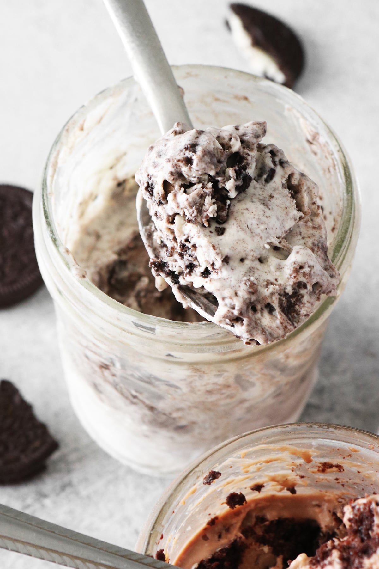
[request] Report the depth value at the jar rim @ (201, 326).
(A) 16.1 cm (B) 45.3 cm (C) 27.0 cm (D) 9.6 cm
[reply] (C)
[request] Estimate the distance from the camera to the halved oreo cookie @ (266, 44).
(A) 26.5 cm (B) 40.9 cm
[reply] (B)
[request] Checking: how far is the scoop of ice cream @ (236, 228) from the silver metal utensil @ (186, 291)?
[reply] 2.3 cm
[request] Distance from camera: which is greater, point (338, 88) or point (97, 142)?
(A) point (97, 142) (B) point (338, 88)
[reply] (B)
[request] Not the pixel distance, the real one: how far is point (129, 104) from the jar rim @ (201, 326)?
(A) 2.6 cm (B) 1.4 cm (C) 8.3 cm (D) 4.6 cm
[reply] (C)
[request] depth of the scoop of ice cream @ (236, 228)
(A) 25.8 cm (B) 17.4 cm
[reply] (A)
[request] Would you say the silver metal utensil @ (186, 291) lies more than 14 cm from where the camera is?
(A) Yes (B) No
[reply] (A)
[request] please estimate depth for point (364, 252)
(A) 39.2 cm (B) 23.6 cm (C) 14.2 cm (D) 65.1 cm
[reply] (A)
